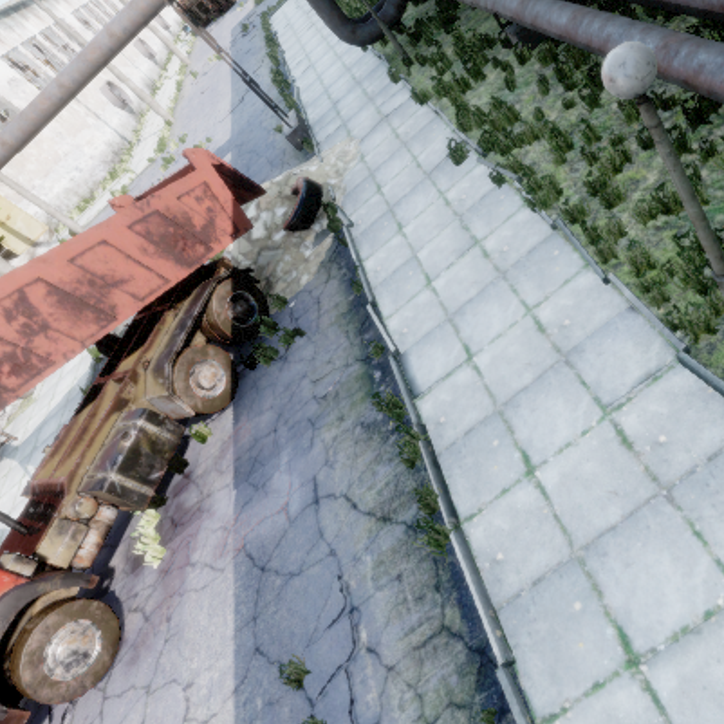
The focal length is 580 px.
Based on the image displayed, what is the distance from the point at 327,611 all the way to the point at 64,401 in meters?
13.8

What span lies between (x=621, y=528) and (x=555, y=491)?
0.80 m

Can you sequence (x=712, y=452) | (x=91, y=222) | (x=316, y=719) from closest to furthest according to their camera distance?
(x=712, y=452) < (x=316, y=719) < (x=91, y=222)

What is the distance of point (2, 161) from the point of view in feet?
53.9

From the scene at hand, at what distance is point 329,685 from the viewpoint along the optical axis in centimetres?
660

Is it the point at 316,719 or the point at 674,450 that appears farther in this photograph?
the point at 316,719

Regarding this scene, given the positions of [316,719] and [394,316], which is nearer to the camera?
[316,719]

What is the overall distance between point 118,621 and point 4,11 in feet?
143

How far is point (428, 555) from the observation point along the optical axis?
257 inches

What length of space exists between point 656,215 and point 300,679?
265 inches

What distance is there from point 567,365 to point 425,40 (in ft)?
39.8

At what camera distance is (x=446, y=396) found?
7.61 metres

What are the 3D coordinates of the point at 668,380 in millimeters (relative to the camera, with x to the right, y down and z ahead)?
(3131, 182, 5513)

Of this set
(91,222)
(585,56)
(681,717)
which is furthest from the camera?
(91,222)

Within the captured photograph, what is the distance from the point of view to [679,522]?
190 inches

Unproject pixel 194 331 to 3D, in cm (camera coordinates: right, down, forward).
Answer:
(-312, -66, 1174)

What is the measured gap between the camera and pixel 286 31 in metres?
30.0

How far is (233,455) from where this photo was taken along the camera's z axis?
410 inches

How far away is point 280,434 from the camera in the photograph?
9.79 meters

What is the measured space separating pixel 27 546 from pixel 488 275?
7.98 metres

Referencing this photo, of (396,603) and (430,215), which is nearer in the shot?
(396,603)

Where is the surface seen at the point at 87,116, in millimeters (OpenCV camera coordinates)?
(-17010, -15735, 38227)

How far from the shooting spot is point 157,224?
1060cm
